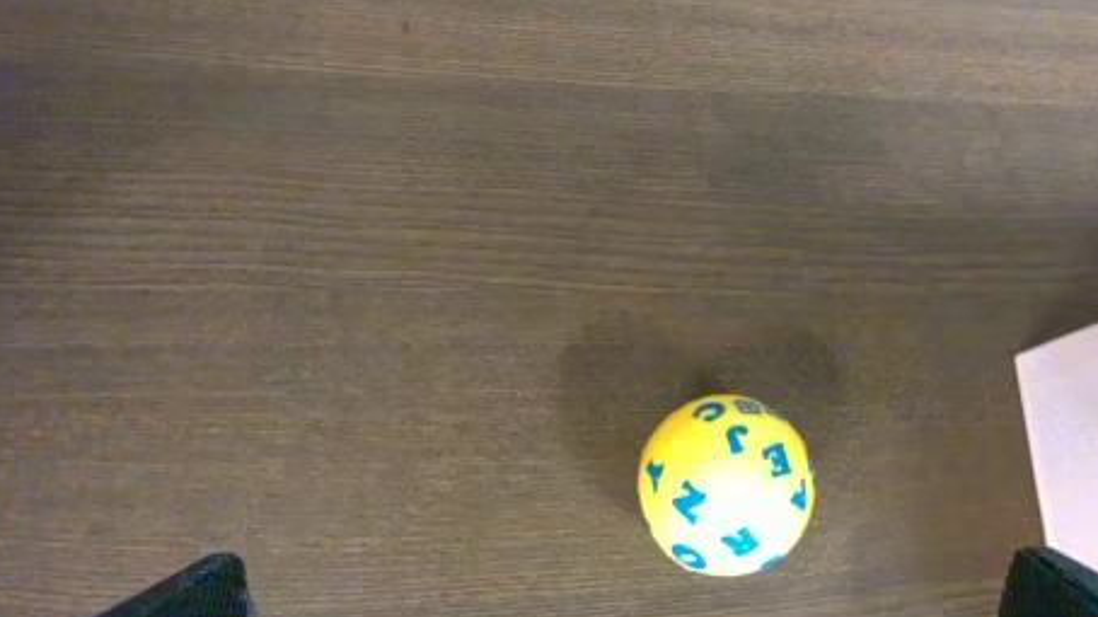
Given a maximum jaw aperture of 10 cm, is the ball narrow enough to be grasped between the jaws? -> yep
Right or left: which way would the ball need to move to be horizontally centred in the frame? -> left
